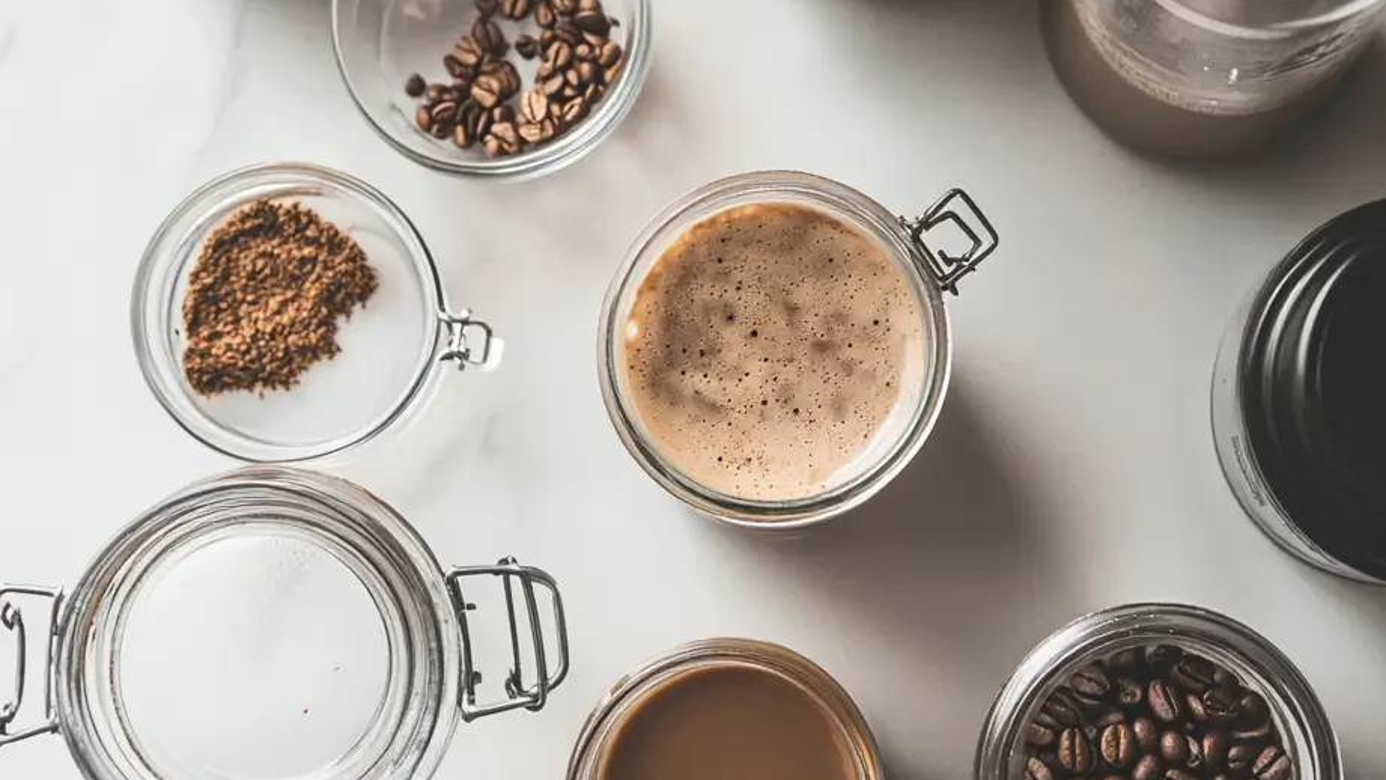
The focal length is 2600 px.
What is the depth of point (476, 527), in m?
0.65
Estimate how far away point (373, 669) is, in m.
0.63
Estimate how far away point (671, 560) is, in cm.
65.1
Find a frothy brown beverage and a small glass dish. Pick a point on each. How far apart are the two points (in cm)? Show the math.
Frothy brown beverage: at (771, 350), depth ≈ 62.5 cm
Small glass dish: at (367, 338), depth ≈ 66.5 cm
Difference across the image ≈ 10.3 cm
Depth difference = 66.5 - 62.5 = 4.0 cm
Distance = √(difference across the image² + depth difference²) = √(10.3² + 4.0²) = 11.0 cm
